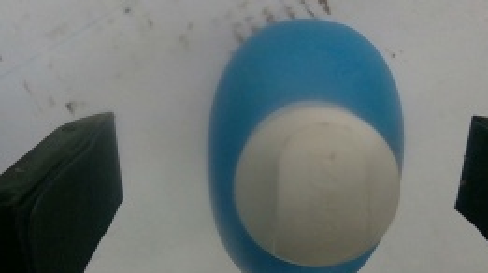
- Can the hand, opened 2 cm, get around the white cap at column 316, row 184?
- No.
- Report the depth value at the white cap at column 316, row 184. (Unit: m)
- 0.07 m.
